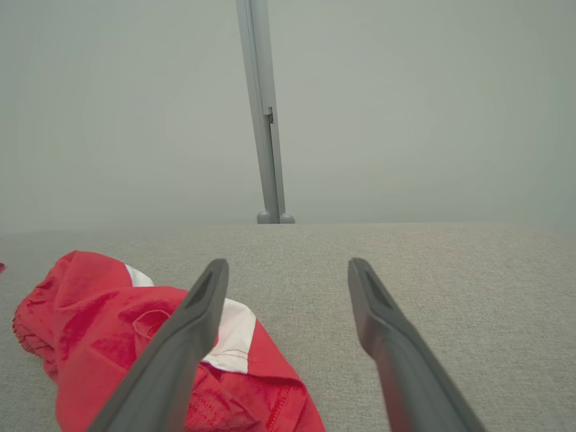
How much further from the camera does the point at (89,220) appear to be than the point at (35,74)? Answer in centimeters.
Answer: 18.6
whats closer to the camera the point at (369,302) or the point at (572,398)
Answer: point at (369,302)
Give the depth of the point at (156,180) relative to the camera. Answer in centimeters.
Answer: 81.0
